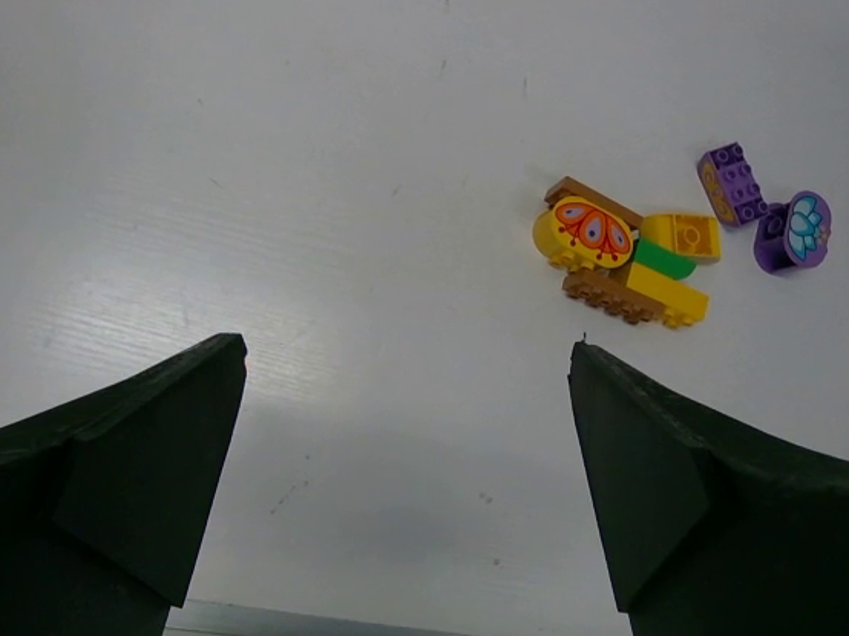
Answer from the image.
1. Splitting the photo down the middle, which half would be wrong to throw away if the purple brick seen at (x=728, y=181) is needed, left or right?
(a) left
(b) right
b
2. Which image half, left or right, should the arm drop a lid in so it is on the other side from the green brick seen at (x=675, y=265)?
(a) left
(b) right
a
